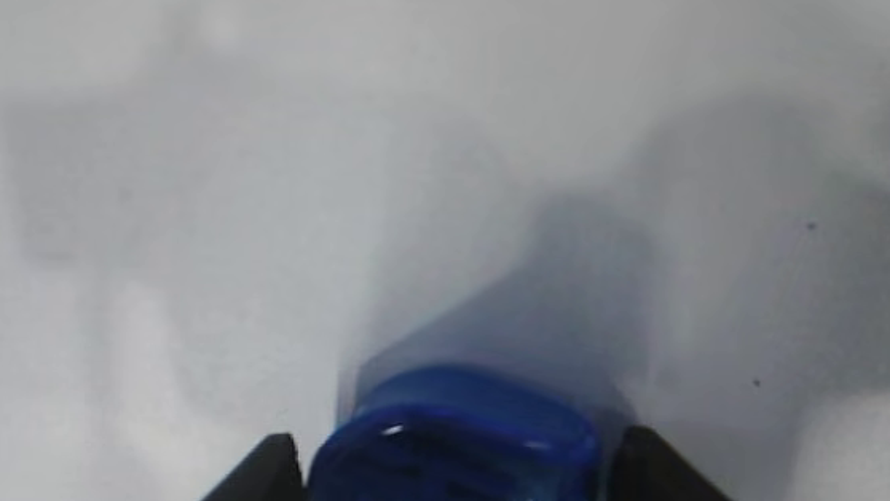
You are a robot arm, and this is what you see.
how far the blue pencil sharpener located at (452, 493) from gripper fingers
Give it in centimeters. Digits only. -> 1.3
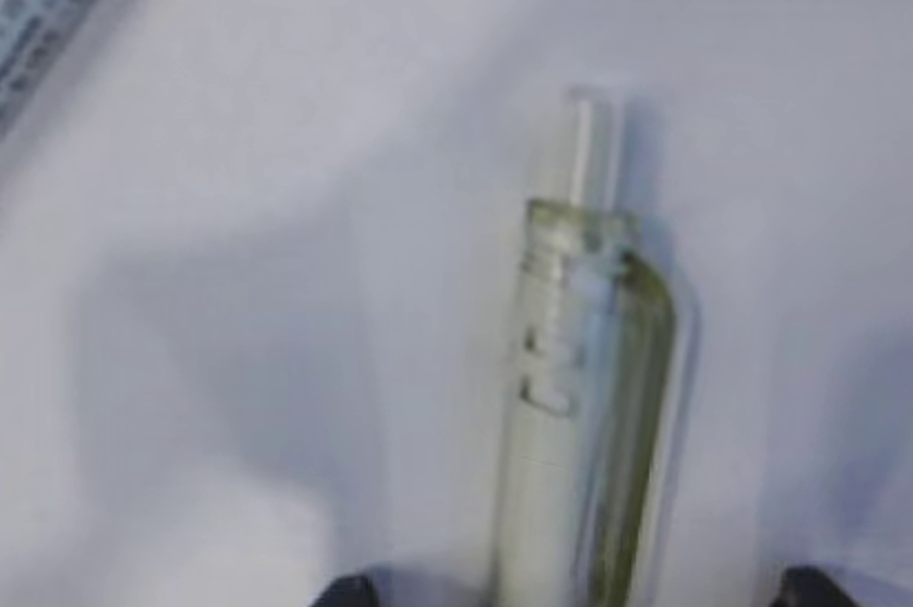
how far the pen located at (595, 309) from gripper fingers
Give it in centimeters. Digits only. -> 3.4
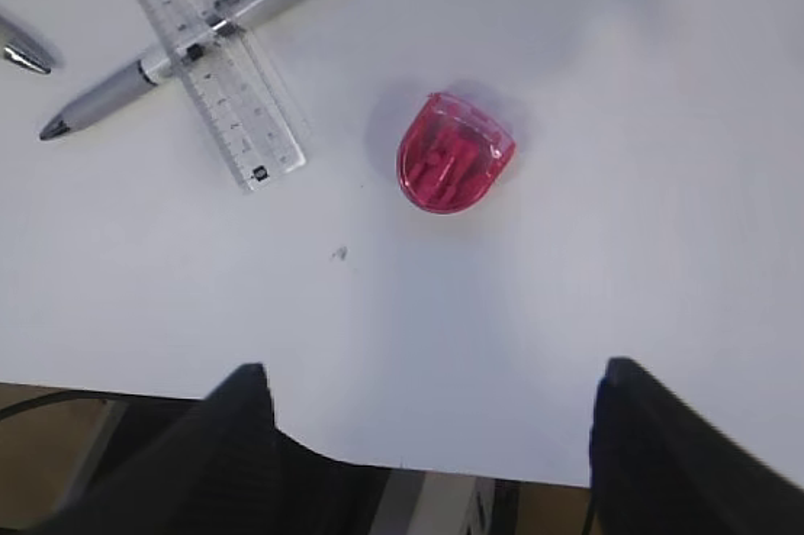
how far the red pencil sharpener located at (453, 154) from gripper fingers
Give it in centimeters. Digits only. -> 14.4
